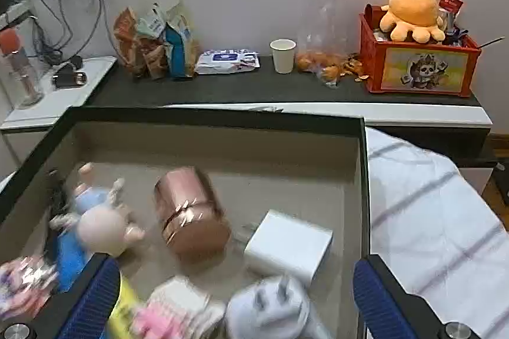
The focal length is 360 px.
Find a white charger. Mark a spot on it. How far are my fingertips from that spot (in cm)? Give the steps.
Where the fingertips would meet: at (237, 265), depth ≈ 12.9 cm
White charger: at (289, 246), depth ≈ 23.5 cm
Forward = object depth − fingertip depth = 23.5 − 12.9 = 10.6 cm
Right of the fingertips ≈ 3.5 cm
Down from the fingertips ≈ 1.7 cm
Total distance = √(forward² + right² + down²) = √(10.6² + 3.5² + 1.7²) = 11.3 cm
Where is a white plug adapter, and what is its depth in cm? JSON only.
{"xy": [277, 318], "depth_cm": 17.2}
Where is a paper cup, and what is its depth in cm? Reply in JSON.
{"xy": [283, 55], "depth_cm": 103.7}
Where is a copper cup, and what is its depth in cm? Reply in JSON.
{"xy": [192, 218], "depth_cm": 23.6}
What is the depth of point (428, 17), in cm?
82.1
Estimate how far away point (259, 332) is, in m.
0.18
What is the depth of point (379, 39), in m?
0.89
